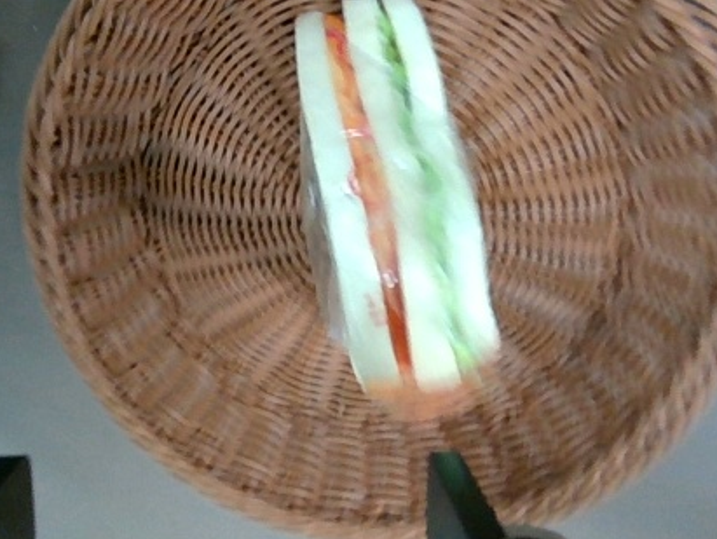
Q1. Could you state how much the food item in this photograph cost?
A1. The price cannot be determined from the photograph.

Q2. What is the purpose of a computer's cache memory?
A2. Cache memory stores frequently used data so that the processor can access it more quickly.

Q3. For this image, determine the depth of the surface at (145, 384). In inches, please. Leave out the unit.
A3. 12.5

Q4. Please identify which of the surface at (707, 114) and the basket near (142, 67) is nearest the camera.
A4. surface at (707, 114)

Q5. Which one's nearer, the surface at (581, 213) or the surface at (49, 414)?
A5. surface at (581, 213)

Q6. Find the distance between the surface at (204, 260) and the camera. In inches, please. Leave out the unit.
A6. 12.7

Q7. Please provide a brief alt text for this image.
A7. Wrapped sandwich in a brown wicker basket

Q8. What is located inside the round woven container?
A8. A sandwich in clear wrapping

